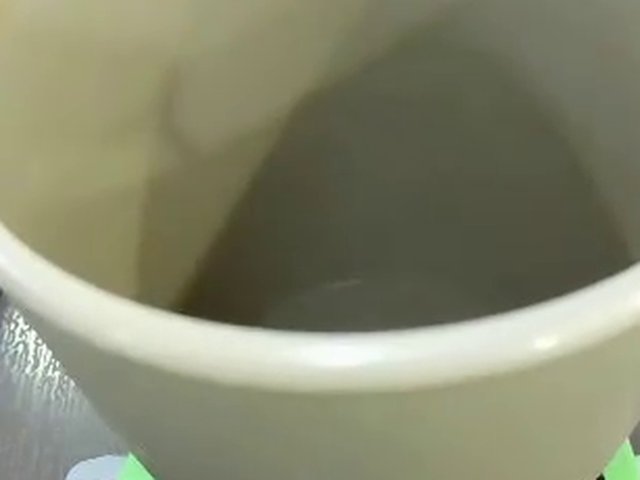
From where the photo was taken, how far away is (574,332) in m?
0.050

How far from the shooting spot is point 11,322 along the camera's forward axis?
0.816ft

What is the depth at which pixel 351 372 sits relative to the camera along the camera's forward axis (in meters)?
0.050

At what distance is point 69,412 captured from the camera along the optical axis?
8.79 inches

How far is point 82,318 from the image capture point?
0.174ft

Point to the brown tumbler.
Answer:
(384, 286)
